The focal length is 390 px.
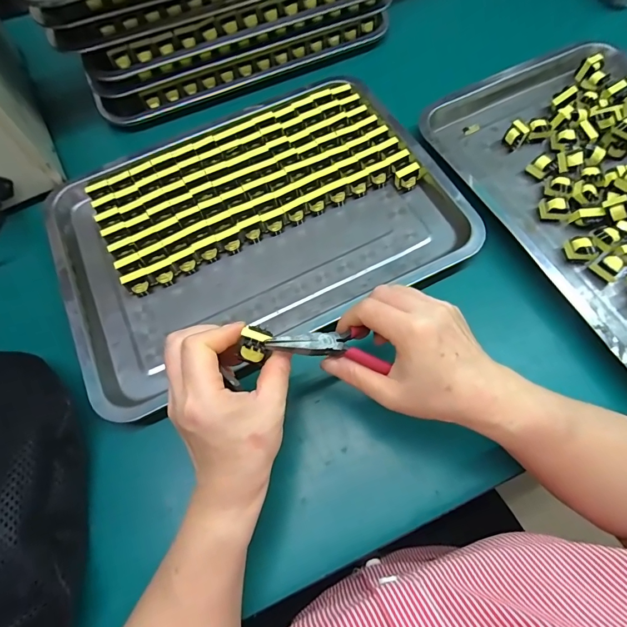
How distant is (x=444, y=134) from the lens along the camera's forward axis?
1.411ft

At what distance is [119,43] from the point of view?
43.6cm

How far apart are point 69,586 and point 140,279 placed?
0.813ft

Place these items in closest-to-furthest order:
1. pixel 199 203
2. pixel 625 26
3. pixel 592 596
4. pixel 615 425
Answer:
1. pixel 592 596
2. pixel 615 425
3. pixel 199 203
4. pixel 625 26

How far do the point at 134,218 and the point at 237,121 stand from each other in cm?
16.2

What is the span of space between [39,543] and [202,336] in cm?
19.0

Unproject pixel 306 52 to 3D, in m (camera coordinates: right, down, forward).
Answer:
(-0.009, -0.340, 0.514)

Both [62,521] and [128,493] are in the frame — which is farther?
[128,493]

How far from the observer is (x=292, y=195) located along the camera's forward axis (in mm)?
417

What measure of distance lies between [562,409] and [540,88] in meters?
0.405

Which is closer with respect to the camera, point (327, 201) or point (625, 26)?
point (327, 201)

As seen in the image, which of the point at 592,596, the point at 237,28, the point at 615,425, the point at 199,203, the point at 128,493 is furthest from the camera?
the point at 237,28

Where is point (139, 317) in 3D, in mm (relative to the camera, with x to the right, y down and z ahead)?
(-169, 4, 385)

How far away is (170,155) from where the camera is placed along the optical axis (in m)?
0.436

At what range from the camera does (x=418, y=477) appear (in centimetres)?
31.9

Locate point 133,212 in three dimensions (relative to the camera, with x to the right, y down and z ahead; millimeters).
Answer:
(-189, -106, 414)

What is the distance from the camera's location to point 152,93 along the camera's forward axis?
1.588ft

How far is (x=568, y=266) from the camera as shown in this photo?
0.373 meters

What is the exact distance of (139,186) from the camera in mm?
427

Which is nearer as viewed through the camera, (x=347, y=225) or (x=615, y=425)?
(x=615, y=425)

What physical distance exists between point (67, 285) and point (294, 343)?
25.8cm

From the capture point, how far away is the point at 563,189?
0.392m

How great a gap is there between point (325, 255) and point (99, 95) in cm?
34.6
